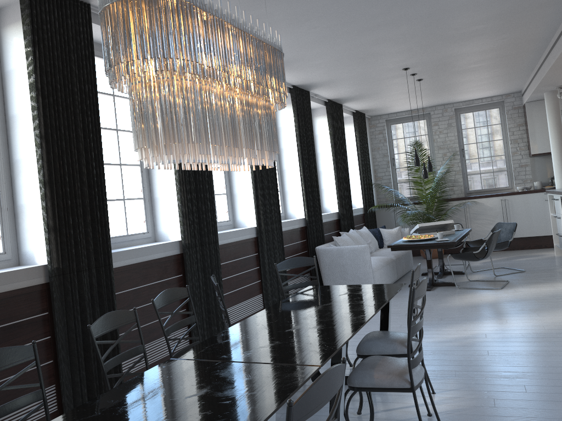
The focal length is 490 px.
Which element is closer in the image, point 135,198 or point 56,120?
point 56,120

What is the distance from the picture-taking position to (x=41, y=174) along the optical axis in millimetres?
3513

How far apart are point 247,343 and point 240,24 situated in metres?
1.73

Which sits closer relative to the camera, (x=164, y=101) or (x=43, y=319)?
(x=164, y=101)

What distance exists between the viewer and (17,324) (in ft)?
10.9

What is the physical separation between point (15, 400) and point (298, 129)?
598 cm

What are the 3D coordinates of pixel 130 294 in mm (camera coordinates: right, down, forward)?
(-1315, 906, 4245)

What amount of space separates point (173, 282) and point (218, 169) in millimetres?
1973

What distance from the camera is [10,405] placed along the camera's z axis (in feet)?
7.12

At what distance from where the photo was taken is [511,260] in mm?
8805

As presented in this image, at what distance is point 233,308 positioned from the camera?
5.64 meters

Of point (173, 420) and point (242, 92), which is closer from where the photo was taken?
point (173, 420)

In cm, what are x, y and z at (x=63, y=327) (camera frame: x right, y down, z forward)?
(-159, 100, 356)

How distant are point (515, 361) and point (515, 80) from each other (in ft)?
22.3

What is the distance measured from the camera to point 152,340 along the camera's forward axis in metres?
4.43

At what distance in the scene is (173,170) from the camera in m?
4.97

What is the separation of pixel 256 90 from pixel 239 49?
0.82ft

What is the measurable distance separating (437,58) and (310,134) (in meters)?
2.27

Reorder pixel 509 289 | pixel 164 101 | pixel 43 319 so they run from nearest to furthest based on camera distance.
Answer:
pixel 164 101 → pixel 43 319 → pixel 509 289

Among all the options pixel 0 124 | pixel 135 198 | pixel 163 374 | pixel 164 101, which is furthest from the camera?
pixel 135 198

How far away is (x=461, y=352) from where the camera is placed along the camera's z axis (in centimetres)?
426

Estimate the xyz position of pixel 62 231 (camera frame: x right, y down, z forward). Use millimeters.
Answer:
(-1621, 297, 3604)

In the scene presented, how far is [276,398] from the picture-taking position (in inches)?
76.1
